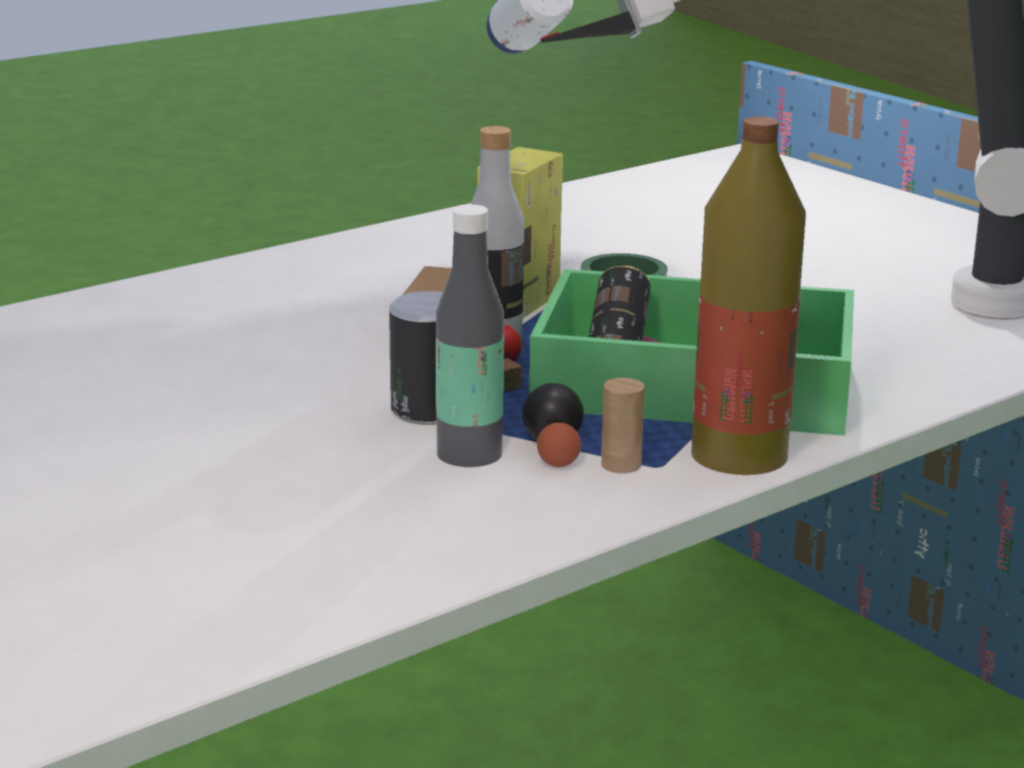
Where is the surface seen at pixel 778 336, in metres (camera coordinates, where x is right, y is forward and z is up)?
(0.231, 1.561, 0.041)

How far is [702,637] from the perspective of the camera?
2.624 meters

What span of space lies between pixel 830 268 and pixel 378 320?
1.819 ft

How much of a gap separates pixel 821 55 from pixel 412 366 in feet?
15.757

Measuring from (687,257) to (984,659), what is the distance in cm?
78.1

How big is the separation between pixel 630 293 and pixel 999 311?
0.454 meters

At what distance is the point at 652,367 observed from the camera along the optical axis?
1.696m

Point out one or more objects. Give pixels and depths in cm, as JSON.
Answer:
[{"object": "jar", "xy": [524, 22], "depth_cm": 198.6}, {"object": "ball", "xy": [559, 445], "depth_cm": 159.3}]

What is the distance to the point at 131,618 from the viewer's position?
1362 mm

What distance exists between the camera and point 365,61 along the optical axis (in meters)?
6.090

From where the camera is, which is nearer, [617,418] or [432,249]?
[617,418]

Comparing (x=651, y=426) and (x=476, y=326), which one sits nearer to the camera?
(x=476, y=326)

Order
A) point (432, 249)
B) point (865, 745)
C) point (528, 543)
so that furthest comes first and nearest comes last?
point (865, 745), point (432, 249), point (528, 543)

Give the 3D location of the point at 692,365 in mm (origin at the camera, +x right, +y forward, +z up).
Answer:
(169, 1688, 17)

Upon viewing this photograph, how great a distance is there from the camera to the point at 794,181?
2469 millimetres

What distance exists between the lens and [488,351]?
1.577 m

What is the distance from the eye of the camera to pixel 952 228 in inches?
89.80

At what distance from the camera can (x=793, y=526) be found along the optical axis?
108.49 inches
